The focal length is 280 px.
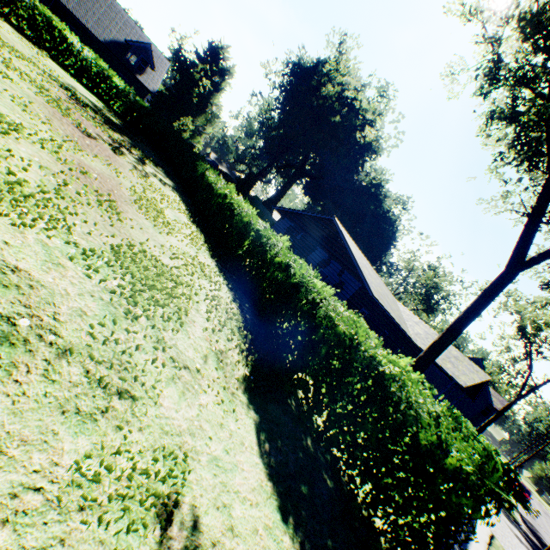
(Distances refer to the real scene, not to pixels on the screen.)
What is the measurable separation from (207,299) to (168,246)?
219 centimetres

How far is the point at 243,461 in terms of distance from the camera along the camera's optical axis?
5.10m

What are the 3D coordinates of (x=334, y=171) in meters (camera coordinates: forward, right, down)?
(46.84, 10.17, -17.64)

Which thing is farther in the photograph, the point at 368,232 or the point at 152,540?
the point at 368,232

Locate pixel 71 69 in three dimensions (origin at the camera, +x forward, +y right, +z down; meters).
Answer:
(20.97, -15.50, -15.69)

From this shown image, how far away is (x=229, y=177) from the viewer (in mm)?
41406

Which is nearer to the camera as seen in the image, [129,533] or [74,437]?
[129,533]

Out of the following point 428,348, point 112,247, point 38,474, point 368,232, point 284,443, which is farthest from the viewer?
point 368,232

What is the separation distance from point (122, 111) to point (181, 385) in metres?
27.4

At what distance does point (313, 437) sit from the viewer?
23.8 ft

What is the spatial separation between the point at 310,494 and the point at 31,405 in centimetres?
542

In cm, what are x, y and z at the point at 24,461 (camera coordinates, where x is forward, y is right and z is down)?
(282, -257, 192)

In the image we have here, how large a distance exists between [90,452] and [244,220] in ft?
35.2

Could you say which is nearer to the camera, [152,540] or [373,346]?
[152,540]

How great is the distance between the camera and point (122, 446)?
12.0 ft

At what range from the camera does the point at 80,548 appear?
2.66 meters

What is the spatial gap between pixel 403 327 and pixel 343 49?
1679 inches

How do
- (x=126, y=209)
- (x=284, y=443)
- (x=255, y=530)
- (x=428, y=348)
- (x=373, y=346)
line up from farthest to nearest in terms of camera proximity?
(x=428, y=348), (x=126, y=209), (x=373, y=346), (x=284, y=443), (x=255, y=530)

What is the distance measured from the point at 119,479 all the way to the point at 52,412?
1.13 metres

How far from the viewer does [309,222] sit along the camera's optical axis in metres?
21.2

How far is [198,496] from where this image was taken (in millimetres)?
3936

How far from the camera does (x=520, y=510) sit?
89.7ft

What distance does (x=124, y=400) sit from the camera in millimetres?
3896
